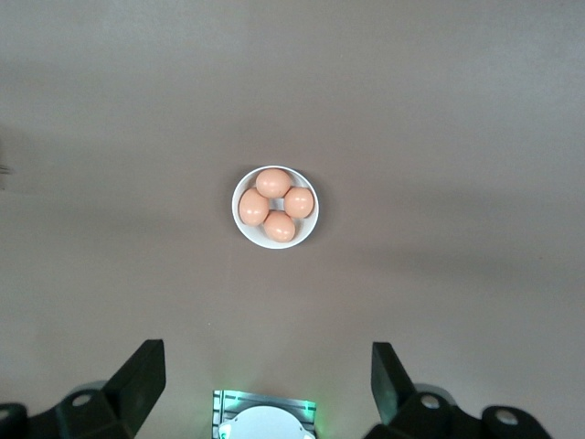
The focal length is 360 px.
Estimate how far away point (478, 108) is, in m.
0.47
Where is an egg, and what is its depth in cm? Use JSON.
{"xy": [254, 208], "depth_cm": 47.9}
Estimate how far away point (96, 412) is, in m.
0.10
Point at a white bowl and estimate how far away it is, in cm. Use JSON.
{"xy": [254, 233], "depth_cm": 50.2}
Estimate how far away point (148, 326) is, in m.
0.62
